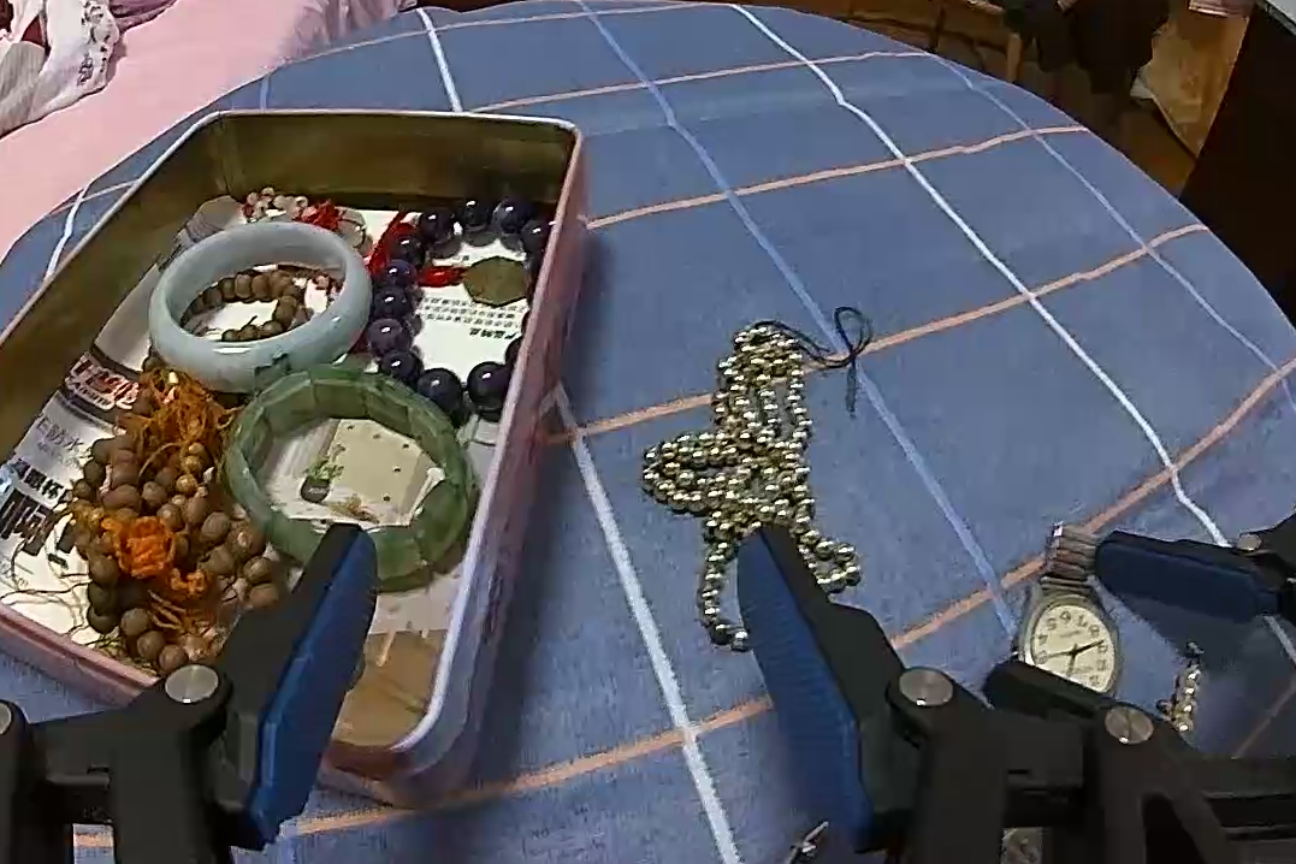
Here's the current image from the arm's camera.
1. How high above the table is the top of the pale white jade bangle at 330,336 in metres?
0.024 m
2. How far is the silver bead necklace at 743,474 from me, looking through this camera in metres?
0.188 m
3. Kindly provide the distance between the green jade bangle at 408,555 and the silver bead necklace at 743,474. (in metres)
0.087 m
